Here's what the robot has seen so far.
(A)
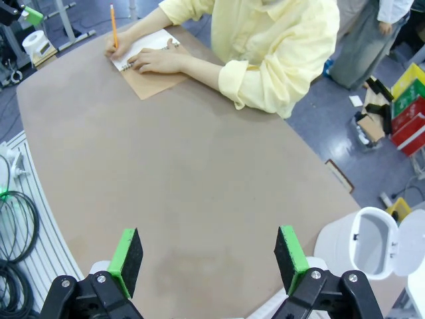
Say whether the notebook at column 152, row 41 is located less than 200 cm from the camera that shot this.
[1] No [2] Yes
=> 2
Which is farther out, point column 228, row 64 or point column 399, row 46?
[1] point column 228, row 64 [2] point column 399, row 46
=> 2
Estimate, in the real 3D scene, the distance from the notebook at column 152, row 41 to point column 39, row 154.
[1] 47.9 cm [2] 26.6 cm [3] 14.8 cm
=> 1
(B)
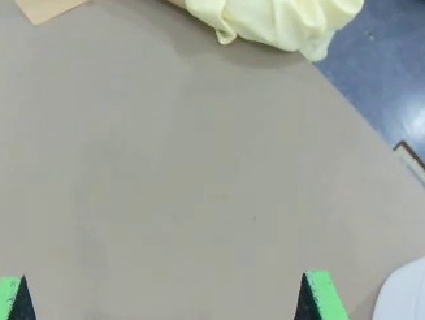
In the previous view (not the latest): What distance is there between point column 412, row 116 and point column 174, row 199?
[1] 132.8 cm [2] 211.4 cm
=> 2
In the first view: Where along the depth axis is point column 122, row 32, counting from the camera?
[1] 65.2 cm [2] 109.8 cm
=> 1
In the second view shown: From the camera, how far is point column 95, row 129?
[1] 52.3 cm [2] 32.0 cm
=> 1
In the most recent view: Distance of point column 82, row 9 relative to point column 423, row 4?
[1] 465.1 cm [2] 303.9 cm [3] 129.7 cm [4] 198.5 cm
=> 4
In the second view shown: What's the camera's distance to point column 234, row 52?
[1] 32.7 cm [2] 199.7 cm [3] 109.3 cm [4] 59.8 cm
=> 4
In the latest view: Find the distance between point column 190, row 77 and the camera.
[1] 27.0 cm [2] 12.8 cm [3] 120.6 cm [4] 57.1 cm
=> 4
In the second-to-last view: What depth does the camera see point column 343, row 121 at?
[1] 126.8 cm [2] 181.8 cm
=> 2
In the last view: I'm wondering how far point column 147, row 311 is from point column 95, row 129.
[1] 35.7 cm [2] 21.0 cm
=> 2
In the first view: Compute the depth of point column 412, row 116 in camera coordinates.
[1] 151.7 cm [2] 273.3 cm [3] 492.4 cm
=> 1
